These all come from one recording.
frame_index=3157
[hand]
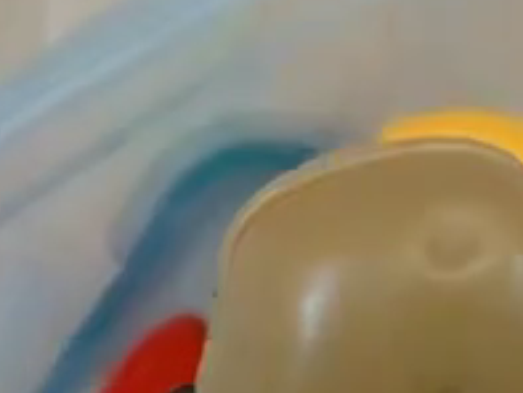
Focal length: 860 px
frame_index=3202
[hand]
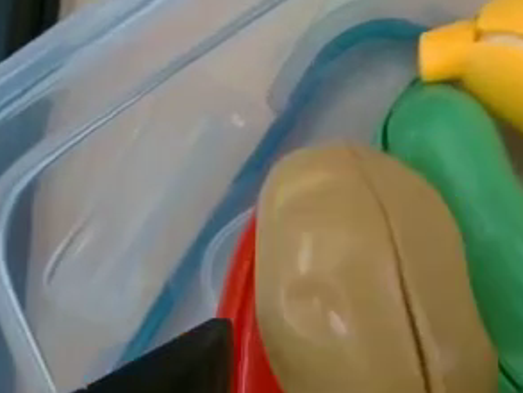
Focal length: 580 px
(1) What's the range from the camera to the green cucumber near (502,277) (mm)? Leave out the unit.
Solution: 107
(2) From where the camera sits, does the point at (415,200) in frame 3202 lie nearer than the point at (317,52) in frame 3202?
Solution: yes
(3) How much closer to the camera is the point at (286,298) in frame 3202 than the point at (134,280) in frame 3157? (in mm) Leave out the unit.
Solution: 82
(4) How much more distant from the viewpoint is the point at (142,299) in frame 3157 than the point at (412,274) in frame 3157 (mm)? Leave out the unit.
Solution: 107
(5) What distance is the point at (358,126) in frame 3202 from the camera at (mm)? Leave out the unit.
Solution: 163
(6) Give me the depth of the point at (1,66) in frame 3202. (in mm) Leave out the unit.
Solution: 197
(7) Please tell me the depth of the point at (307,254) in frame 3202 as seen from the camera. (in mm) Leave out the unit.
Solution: 99
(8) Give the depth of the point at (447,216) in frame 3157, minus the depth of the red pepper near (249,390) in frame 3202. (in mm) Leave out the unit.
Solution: -42
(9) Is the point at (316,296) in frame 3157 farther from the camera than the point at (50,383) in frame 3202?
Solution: no
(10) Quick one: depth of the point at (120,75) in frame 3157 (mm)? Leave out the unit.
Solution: 198
